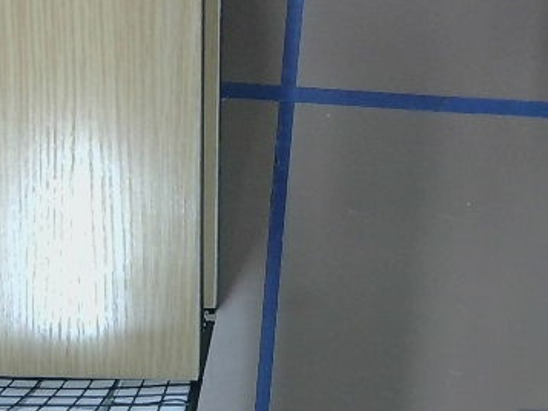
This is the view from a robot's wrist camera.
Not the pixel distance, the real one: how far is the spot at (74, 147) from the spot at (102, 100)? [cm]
3.2 centimetres or so.
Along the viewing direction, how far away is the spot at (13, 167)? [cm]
Close to 40.8 centimetres.
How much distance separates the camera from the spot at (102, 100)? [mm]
Its depth is about 411 millimetres.
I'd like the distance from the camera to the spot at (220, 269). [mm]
468 millimetres.
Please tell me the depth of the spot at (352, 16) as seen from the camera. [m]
The spot at (352, 16) sits about 0.468 metres away.
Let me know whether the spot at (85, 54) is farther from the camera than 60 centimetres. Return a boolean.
false
